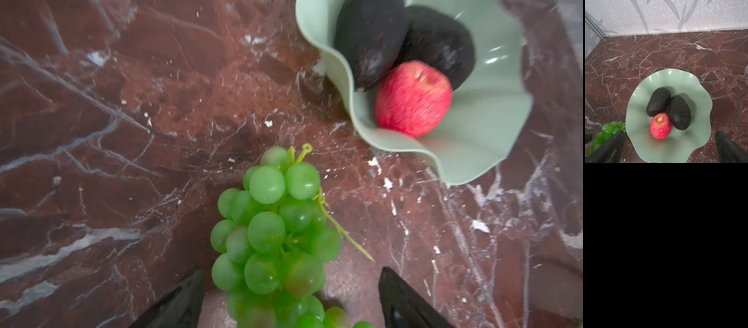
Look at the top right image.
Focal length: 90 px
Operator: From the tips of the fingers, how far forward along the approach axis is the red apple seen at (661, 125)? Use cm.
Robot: It's 9.4 centimeters.
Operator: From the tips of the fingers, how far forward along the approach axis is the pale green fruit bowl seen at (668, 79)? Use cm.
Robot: It's 20.9 centimeters.
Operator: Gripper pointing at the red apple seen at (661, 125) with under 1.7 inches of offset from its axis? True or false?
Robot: False.
